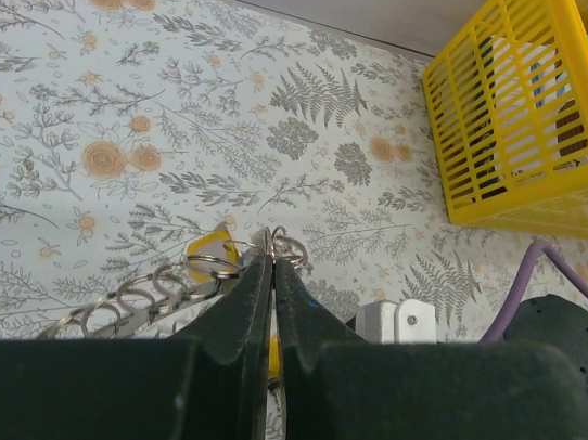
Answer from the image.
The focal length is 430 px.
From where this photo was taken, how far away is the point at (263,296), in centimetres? Around 10.7 cm.
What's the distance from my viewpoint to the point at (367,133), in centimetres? Estimated at 58.7 cm.
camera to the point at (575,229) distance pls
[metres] The camera is 0.657 m from the point at (575,229).
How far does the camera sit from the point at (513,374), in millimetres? I'd estimate 33 mm.
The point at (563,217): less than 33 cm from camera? No
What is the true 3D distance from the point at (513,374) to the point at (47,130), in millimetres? roughly 443 mm
